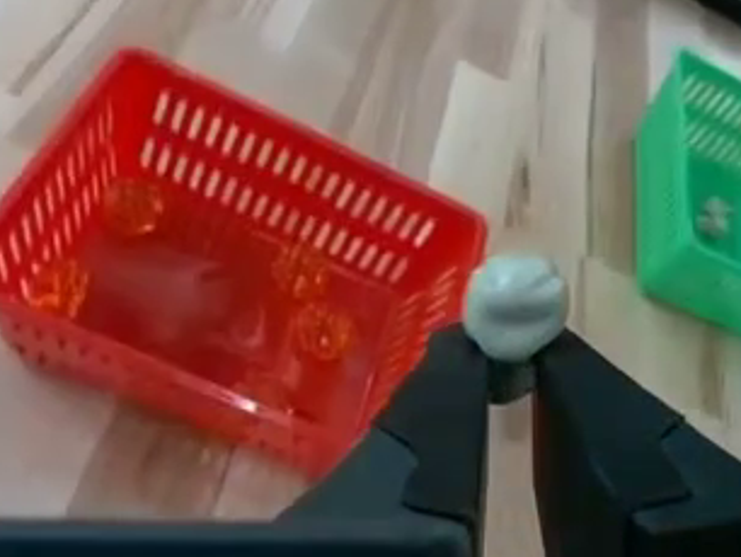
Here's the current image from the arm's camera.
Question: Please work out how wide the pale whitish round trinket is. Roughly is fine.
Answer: about 13 millimetres

